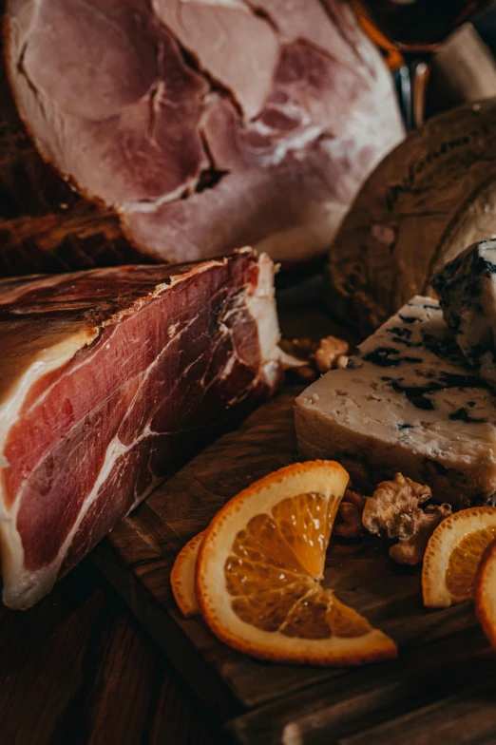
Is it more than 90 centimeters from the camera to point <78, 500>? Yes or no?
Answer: no
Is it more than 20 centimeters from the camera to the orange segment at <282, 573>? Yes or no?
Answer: yes
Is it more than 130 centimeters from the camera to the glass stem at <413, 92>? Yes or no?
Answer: no
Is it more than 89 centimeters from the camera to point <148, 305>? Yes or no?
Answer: no
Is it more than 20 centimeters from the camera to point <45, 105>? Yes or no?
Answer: yes
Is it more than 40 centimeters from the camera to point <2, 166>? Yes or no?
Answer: yes
